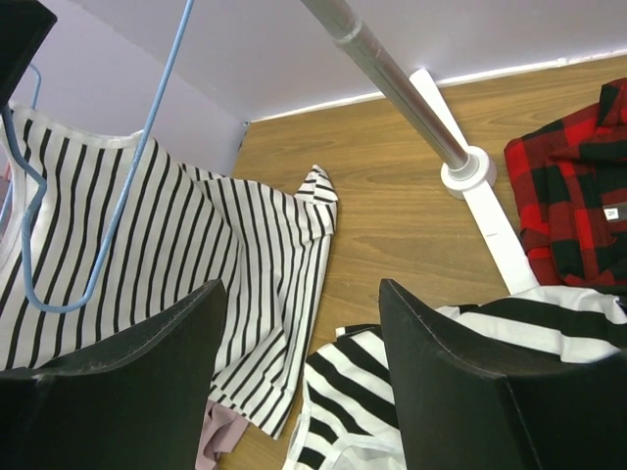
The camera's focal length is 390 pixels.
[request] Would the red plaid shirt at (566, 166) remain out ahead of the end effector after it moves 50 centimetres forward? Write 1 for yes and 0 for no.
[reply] 0
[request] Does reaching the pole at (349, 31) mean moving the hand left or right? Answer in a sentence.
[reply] With respect to the fingers, the pole at (349, 31) is located on the right.
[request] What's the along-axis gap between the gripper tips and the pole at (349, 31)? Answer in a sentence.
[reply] The pole at (349, 31) lies ahead of the gripper tips, along the gripper axis, by 20.8 centimetres.
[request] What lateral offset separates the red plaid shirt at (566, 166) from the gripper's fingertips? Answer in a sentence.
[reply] The lateral shift required before the jaws line up with the red plaid shirt at (566, 166) is 25.2 centimetres right.
